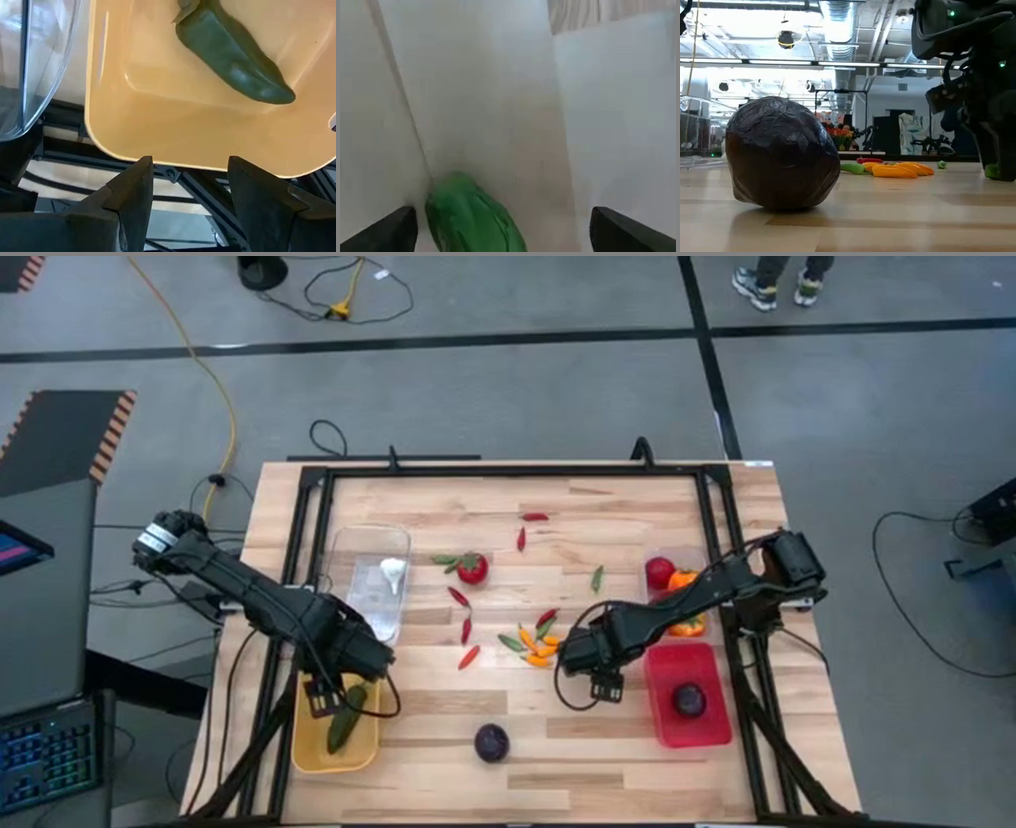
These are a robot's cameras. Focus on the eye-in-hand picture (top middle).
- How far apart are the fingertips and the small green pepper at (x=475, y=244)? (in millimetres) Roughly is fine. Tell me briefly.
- approx 18 millimeters
